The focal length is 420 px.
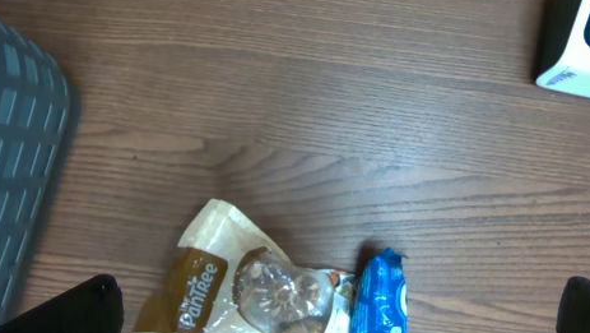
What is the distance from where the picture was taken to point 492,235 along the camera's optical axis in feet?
1.272

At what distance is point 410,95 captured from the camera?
39.5cm

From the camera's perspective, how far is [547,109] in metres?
0.388

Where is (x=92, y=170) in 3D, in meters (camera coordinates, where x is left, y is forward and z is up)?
(0.189, 0.408, -0.003)

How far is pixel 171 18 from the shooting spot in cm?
40.8

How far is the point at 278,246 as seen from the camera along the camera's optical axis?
0.381m

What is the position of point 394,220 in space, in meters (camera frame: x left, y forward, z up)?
(-0.096, 0.393, -0.051)

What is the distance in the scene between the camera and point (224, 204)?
1.215 ft

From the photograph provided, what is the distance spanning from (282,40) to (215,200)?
16.6 centimetres

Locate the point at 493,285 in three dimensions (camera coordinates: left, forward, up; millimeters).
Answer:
(-193, 387, -115)

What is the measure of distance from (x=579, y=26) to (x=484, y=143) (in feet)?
0.423

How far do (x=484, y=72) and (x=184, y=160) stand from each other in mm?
306

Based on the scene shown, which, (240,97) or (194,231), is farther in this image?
(240,97)

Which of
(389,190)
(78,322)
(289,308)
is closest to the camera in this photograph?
(78,322)

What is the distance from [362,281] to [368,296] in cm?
1.4

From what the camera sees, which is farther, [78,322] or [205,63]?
[205,63]

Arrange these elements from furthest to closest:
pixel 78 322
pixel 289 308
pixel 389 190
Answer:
pixel 389 190, pixel 289 308, pixel 78 322

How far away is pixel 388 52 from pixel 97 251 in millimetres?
334

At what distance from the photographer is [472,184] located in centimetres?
39.0

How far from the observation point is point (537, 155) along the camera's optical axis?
1.270ft

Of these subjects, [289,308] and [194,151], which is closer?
[289,308]

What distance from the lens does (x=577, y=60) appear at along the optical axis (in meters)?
0.326

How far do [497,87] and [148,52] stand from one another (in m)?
0.343
